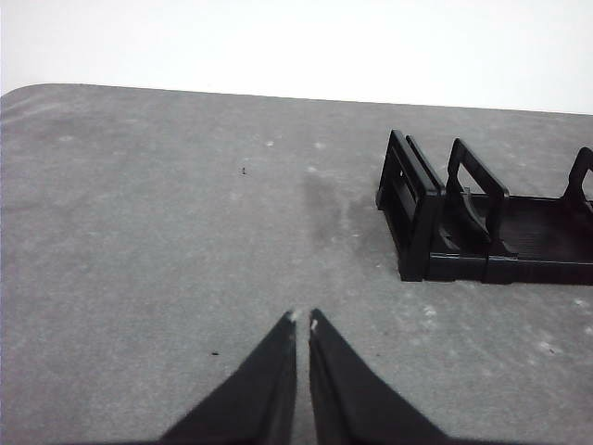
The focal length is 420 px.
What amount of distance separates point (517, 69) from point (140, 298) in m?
0.706

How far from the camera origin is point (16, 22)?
2.073ft

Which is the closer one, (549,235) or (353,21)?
(549,235)

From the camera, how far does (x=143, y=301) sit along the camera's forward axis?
285 millimetres

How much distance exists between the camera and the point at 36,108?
0.581m

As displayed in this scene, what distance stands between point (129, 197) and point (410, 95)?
1.702 feet

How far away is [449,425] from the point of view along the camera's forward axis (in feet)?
0.746

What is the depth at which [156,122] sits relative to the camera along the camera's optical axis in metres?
0.567

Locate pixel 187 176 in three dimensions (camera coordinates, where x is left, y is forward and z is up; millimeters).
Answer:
(122, 443, 49)

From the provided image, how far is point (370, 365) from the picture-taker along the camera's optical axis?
0.839ft

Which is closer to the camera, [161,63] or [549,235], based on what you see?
[549,235]

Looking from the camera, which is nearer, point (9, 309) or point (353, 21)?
point (9, 309)

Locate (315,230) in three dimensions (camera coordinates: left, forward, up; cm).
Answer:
(-1.1, 37.5, -0.7)

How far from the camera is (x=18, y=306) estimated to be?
0.894 ft

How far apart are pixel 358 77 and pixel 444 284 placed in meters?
0.477

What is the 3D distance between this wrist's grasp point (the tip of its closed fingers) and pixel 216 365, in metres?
0.144

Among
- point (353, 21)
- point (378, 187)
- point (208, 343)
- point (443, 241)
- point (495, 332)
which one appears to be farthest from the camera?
point (353, 21)

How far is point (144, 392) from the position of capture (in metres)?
0.229

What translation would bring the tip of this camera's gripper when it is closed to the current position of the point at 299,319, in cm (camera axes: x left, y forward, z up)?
(0.4, 16.0, -3.5)

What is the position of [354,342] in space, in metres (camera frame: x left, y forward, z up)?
(-0.033, 0.270, -0.077)

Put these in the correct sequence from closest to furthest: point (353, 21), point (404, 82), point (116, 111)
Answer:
1. point (116, 111)
2. point (353, 21)
3. point (404, 82)

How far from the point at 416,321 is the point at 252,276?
0.122 meters

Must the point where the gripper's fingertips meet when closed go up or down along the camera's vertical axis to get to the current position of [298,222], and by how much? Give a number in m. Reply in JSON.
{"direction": "up", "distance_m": 0.029}

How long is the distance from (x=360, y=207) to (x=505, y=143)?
314 millimetres

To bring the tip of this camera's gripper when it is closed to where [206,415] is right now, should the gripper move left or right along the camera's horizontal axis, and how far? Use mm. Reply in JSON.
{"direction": "left", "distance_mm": 18}

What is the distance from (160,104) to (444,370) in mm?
549

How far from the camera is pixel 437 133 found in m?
0.622
